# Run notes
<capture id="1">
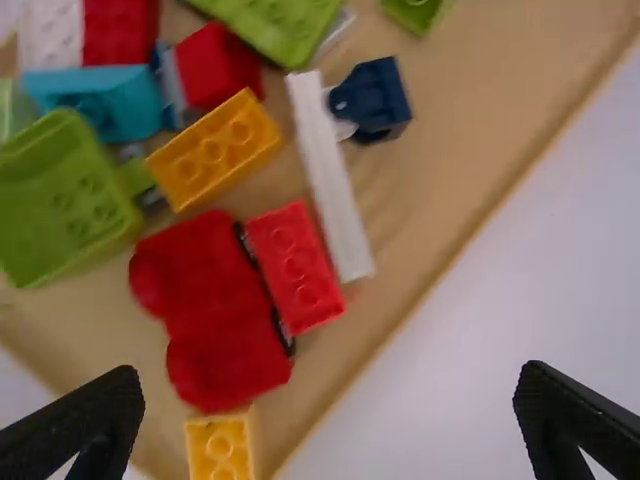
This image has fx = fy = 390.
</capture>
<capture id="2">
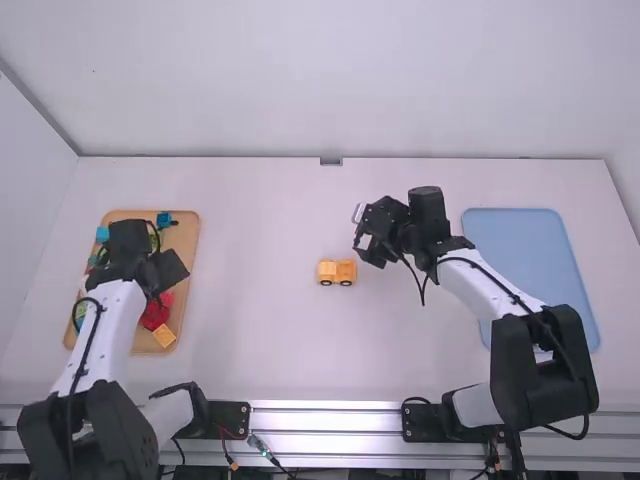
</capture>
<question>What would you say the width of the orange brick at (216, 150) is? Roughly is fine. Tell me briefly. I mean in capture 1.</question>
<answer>Looks like 3 cm.</answer>
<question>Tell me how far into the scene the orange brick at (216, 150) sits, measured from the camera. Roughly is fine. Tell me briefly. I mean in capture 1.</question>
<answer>Its depth is about 19 cm.</answer>
